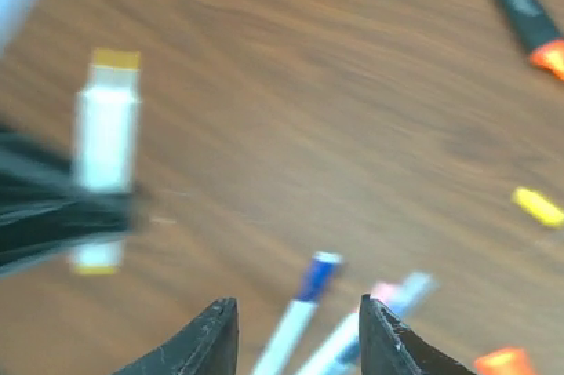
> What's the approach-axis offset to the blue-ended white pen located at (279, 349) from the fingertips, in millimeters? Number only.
111
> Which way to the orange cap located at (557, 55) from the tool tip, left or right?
right
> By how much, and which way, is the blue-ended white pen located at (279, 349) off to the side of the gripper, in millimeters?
left 14
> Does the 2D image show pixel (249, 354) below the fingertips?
yes
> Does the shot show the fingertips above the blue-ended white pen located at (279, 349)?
yes
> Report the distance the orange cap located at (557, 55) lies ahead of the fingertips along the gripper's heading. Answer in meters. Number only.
0.256
